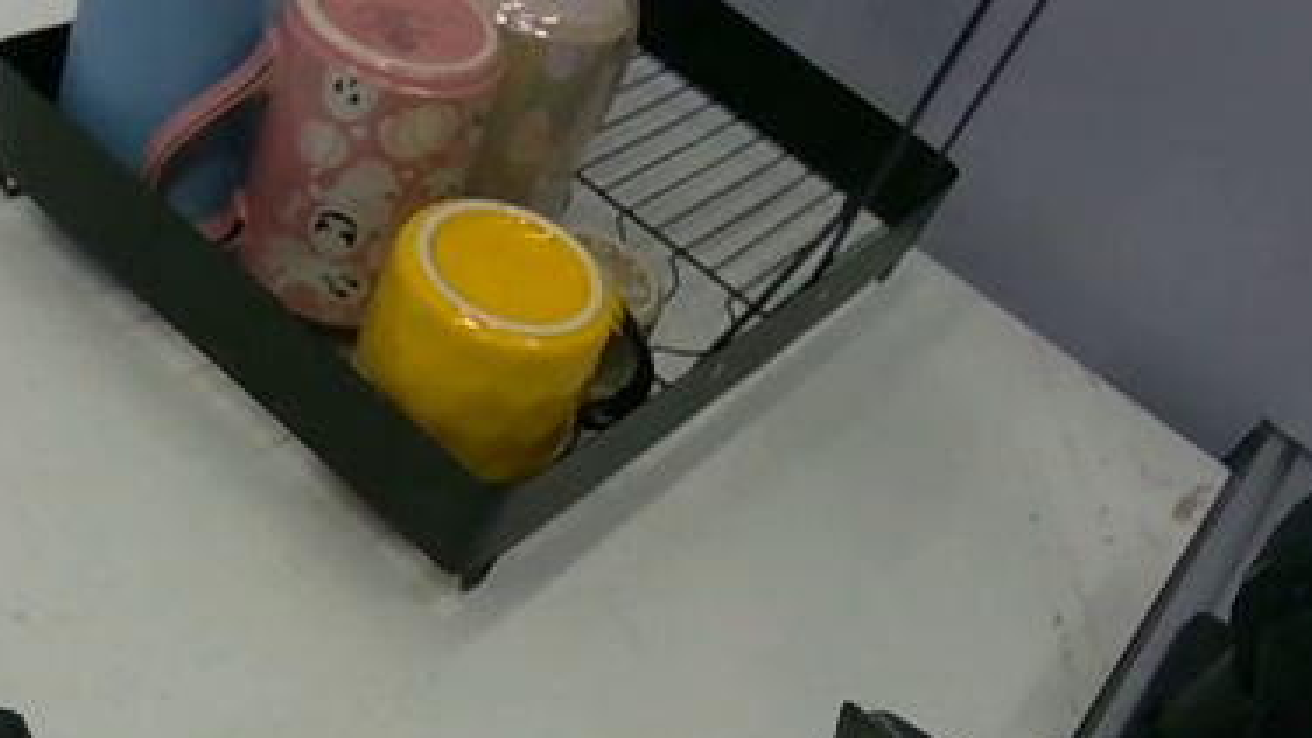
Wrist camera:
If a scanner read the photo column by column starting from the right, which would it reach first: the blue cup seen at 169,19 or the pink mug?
The pink mug

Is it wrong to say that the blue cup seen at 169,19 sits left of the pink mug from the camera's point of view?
No

